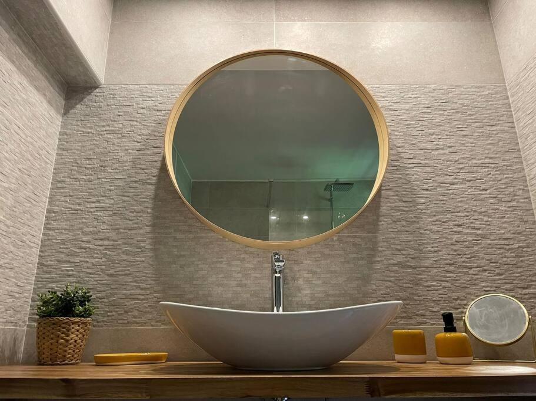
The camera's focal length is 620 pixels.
how wide would u say the wicker basket planter is
Say it as you would aloud. Answer: Thirteen centimetres
Give me the width of the gold mirror frame at pixel (310,58), please. Say it as you would aloud. Answer: Fifty-nine centimetres
Before I do anything, I need to know how wide the yellow soap dispenser is. Say it as you would aloud. Answer: Eight centimetres
